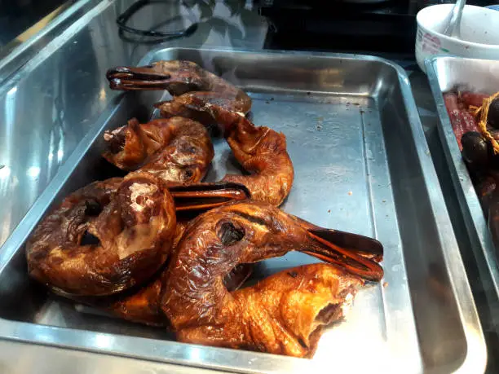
max dimension of the glazed roasted meat at pixel <268, 297>	17cm
the glazed roasted meat at pixel <268, 297> depth	45cm
